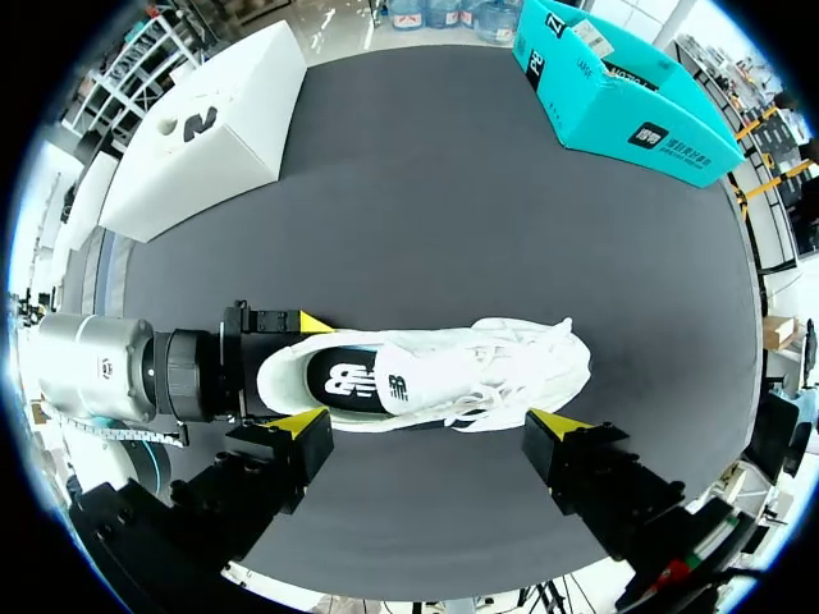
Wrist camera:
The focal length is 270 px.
Find the distance between the white shoe near 476,377 and the dark insole near 339,371. (Unit: centimeters)
Answer:
12.5 cm
What width must the gripper clear to close on the white shoe, in centimeters?
Answer:
6.8 cm
The dark insole near 339,371 or the white shoe: which one is nearer the camera?
Answer:
the white shoe
